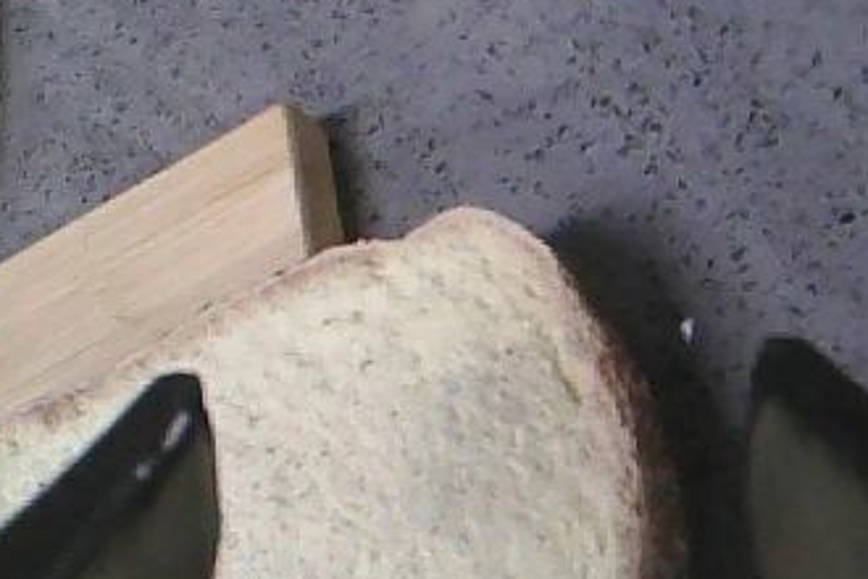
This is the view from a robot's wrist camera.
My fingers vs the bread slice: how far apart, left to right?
0.2 inches left

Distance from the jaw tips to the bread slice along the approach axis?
roughly 2.6 inches

